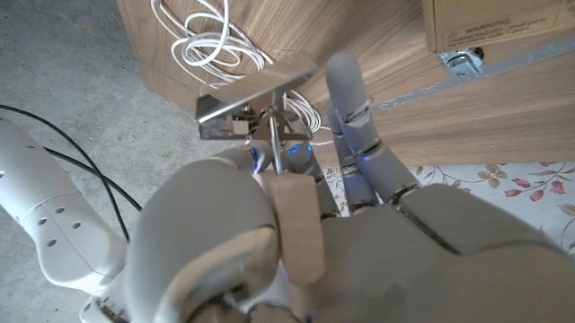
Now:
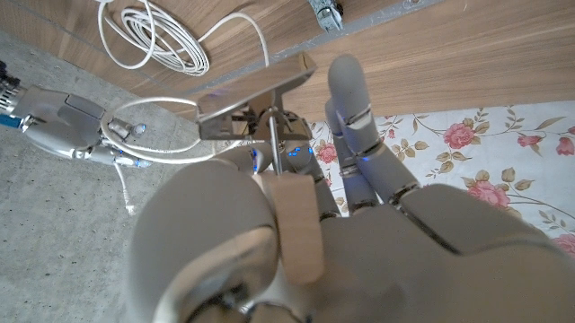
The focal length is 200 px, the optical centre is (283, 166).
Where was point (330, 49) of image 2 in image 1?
[456, 93]
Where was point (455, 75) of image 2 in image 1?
out of view
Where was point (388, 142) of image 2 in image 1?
[553, 199]
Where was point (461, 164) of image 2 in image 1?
out of view
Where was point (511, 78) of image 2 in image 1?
out of view
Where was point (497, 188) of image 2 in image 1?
out of view
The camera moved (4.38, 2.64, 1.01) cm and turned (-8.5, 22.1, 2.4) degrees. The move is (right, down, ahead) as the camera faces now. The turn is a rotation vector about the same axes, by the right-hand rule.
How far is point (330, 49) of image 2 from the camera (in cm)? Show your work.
In image 1: (456, 93)
Lens distortion: small, but non-square pixels can throw off triangulation
Depth by eye ~ 33.4 cm
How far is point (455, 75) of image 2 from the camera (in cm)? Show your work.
In image 1: out of view, so can't triangulate
Depth by eye ~ 32.7 cm
